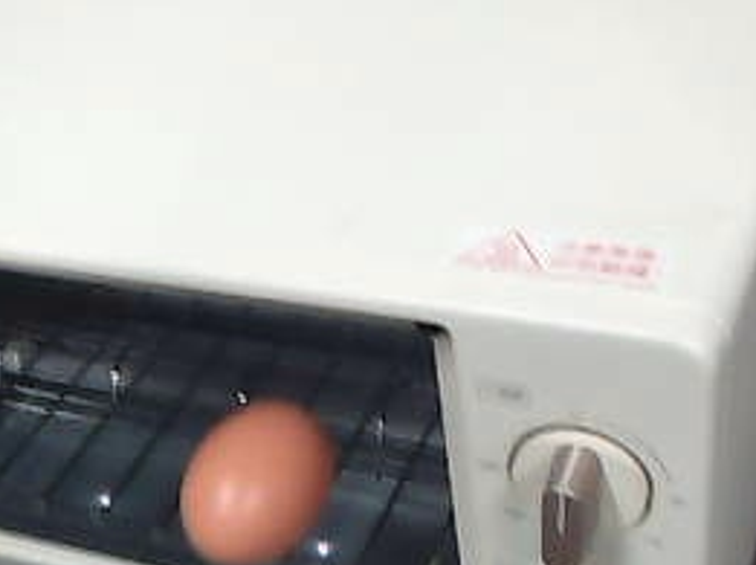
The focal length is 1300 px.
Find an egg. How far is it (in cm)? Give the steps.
Pixel: (256, 482)
Edge pixels: (194, 547), (316, 424)
Span in pixels = sqrt((316 - 194)^2 + (547 - 424)^2) = 173 px
Real span: about 5.7 cm
Depth = focal length * real span / span in pixels = 1300 * 5.7 / 173 = 42.8 cm
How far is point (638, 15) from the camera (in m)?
0.407
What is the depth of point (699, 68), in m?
0.378
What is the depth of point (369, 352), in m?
0.569
